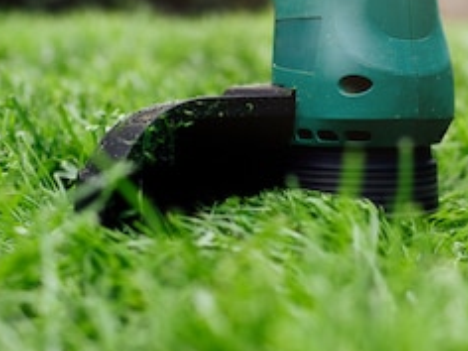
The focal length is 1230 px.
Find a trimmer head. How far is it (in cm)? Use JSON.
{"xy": [238, 157], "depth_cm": 83.8}
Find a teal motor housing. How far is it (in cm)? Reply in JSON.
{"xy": [346, 4], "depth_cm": 84.3}
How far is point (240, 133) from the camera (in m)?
0.831
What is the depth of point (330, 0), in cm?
84.6
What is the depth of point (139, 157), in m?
0.807
